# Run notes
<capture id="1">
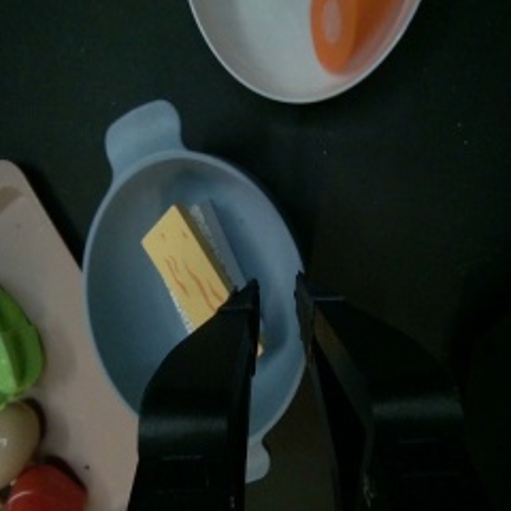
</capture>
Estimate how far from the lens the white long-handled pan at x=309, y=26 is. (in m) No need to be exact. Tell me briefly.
In camera coordinates, the white long-handled pan at x=309, y=26 has a depth of 0.19m.
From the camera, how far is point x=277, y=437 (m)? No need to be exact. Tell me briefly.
Point x=277, y=437 is at a depth of 0.24m.
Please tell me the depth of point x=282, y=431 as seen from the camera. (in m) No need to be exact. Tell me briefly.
The distance from the camera to point x=282, y=431 is 0.24m.
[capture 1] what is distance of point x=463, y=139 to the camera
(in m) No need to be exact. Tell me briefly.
Measured from the camera, point x=463, y=139 is 0.18m away.
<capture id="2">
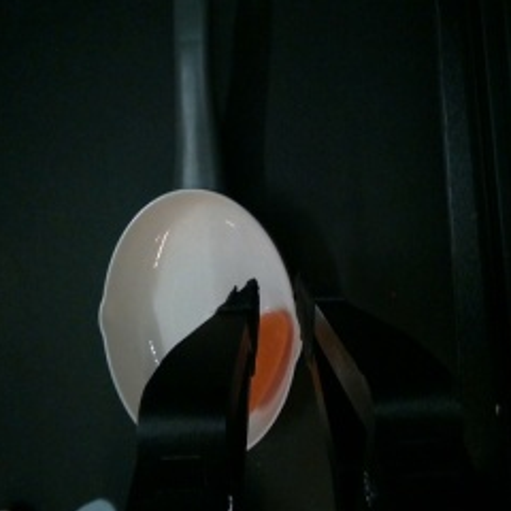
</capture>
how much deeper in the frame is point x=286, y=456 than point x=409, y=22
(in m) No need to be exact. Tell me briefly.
Seen from the camera, point x=286, y=456 lies further off than point x=409, y=22 by about 0.03m.
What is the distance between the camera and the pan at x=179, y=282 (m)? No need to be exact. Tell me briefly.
The estimated depth of the pan at x=179, y=282 from the camera is 0.20m.
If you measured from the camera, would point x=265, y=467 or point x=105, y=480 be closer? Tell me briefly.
Of the two, point x=265, y=467 and point x=105, y=480, the one nearest the camera is point x=265, y=467.
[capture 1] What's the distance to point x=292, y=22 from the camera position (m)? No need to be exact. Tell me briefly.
The estimated depth of point x=292, y=22 from the camera is 0.19m.
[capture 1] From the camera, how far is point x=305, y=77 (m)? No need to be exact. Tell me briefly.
The distance from the camera to point x=305, y=77 is 0.19m.
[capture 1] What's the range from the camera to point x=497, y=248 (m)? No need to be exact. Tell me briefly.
Measured from the camera, point x=497, y=248 is 0.19m away.
